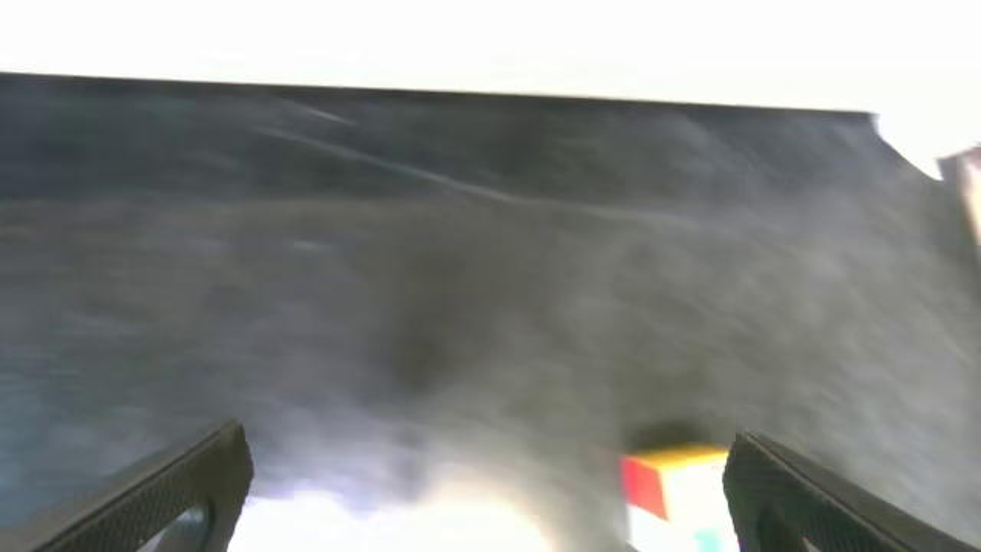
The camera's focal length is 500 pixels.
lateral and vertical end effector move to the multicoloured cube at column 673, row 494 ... 8.9 cm to the right, 13.4 cm down
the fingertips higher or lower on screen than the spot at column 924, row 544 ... higher
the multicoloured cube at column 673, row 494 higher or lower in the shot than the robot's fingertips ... lower
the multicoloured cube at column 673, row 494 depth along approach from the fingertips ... 9.4 cm
